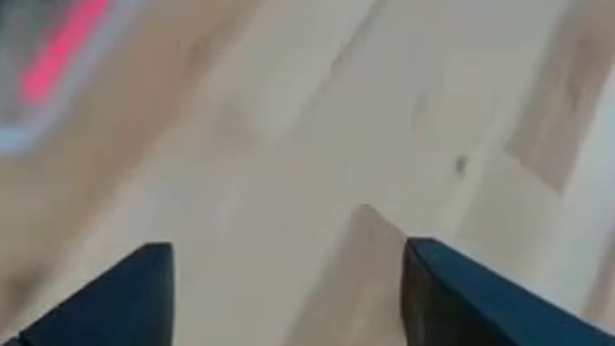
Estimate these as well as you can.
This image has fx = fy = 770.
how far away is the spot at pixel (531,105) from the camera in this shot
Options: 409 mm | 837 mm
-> 409 mm
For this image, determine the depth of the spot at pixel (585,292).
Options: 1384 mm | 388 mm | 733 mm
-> 388 mm
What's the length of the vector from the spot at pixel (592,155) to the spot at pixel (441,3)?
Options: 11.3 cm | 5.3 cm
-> 11.3 cm
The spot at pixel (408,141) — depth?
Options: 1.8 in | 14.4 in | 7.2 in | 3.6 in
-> 14.4 in
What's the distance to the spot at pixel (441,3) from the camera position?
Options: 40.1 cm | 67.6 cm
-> 40.1 cm
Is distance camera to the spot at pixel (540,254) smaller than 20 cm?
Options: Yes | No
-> No
